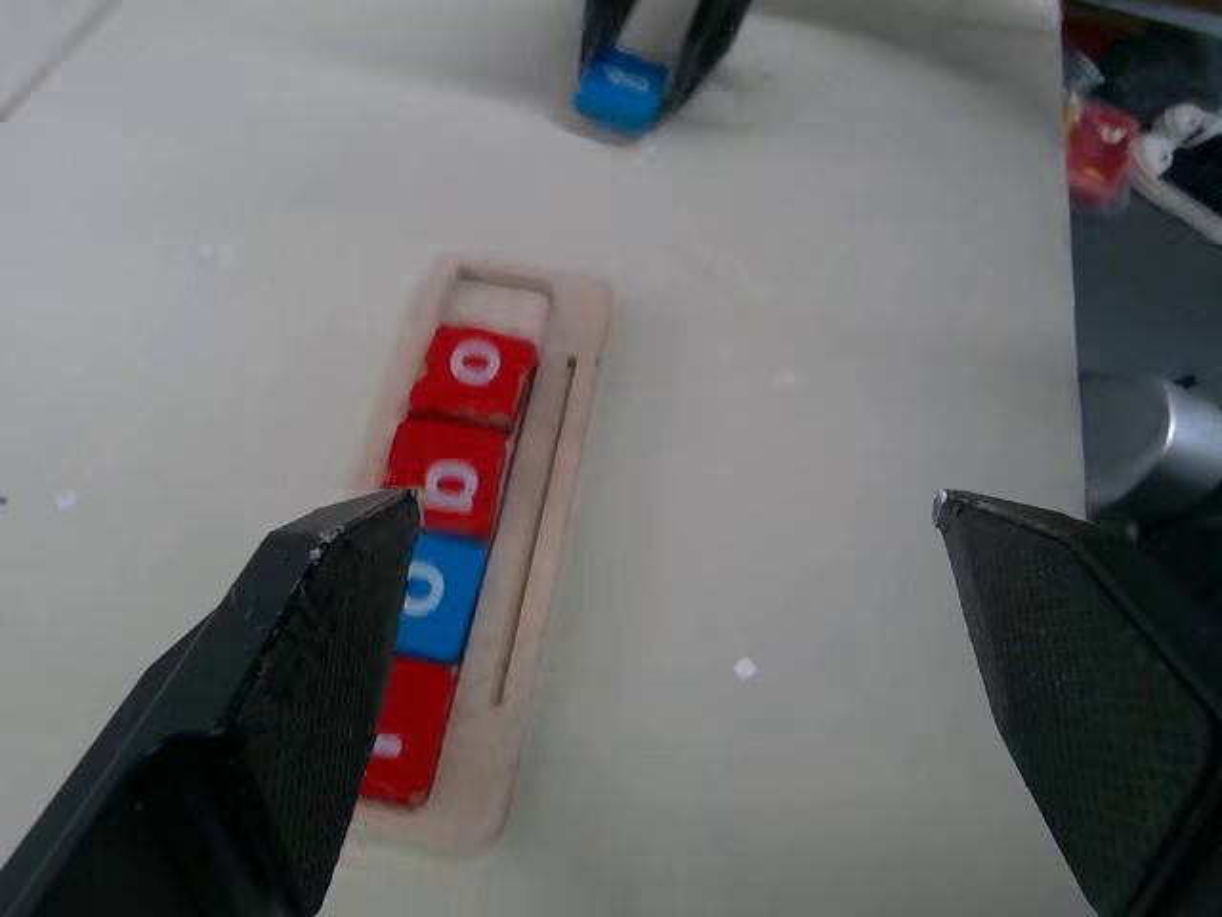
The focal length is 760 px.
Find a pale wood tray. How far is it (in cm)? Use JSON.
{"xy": [558, 310], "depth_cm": 24.0}
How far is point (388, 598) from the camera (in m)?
0.09
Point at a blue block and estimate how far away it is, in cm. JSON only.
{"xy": [447, 564], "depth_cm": 19.2}
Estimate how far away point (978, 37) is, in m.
0.34
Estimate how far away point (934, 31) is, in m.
0.34
